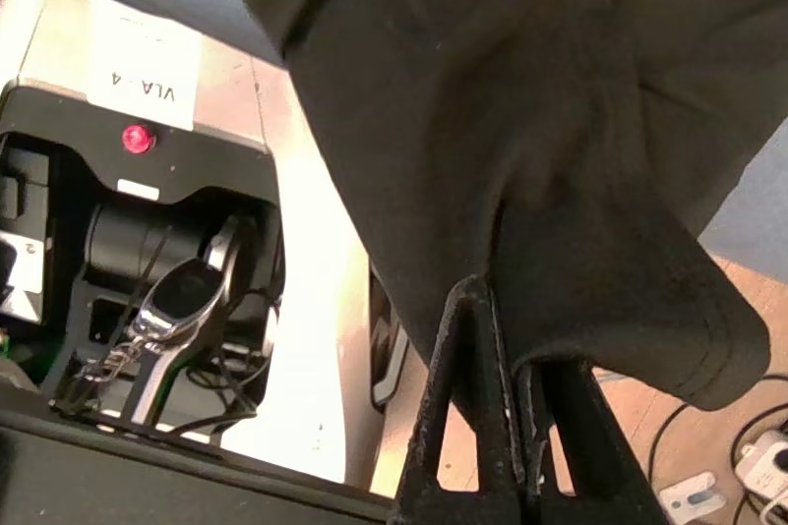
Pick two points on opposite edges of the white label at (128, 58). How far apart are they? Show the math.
True size ≈ 9.9 cm
Endpoints: (90, 49), (197, 76)
Apparent size = √((197 - 90)² + (76 - 49)²) = 110 px
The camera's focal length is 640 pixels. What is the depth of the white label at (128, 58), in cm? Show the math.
Depth = focal length · true size / apparent size = 640 · 9.9 / 110 = 57.6 cm
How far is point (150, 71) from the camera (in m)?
0.563
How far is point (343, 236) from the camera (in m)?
0.595
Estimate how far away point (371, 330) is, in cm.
65.0
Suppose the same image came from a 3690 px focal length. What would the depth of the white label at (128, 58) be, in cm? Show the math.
Depth = focal length · true size / apparent size = 3690 · 9.9 / 110 = 332.1 cm
